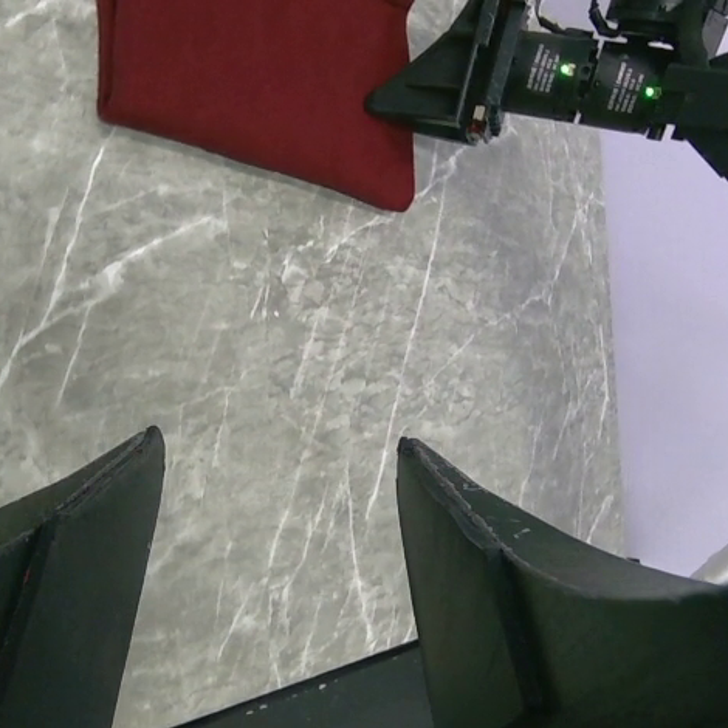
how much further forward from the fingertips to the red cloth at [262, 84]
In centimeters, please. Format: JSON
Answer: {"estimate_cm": 34.1}
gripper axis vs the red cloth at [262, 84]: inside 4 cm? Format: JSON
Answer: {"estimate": false}
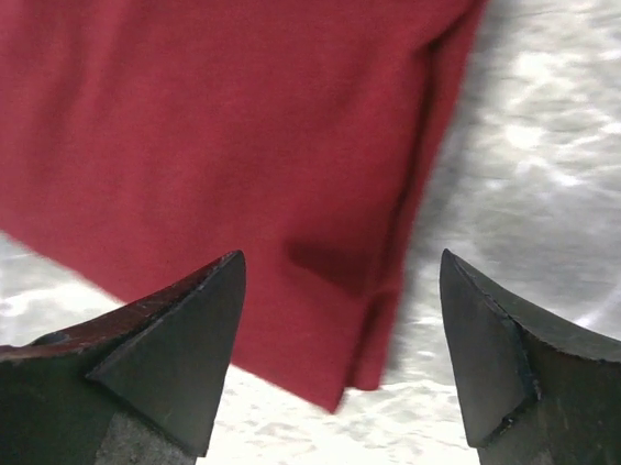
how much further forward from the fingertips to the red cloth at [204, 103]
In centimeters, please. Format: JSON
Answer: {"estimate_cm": 5.6}
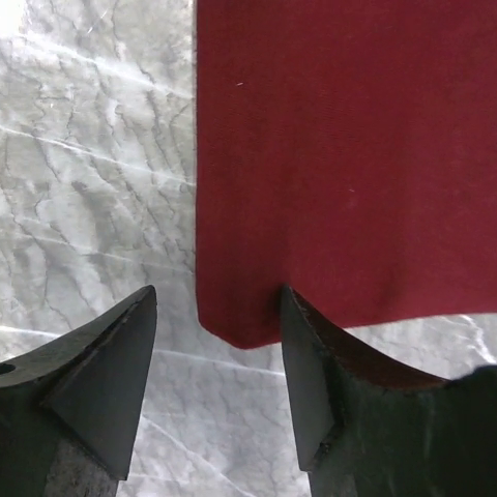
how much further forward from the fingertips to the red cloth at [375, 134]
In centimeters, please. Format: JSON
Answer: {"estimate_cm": 4.4}
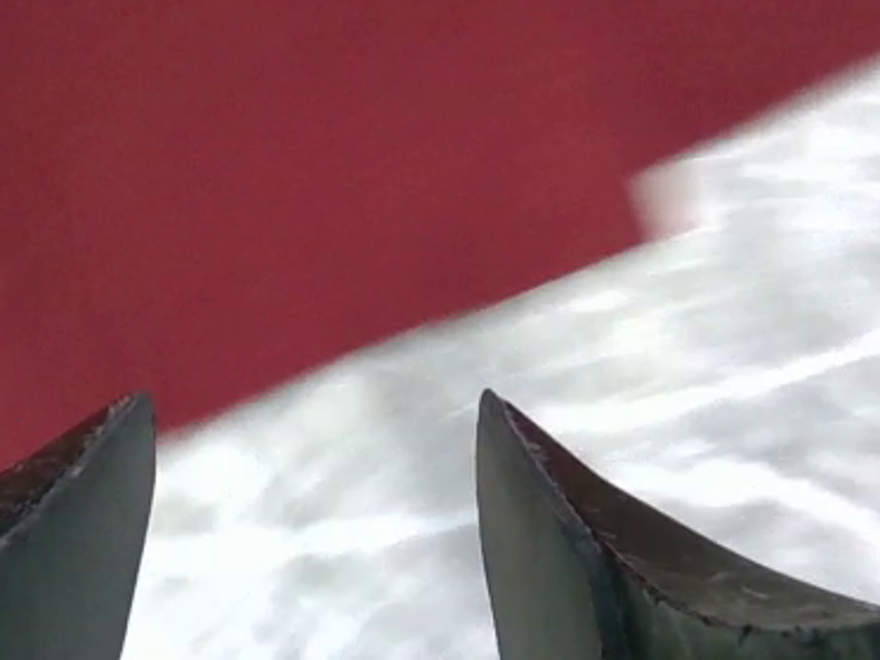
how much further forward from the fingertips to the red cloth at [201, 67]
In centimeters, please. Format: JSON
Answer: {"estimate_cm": 10.5}
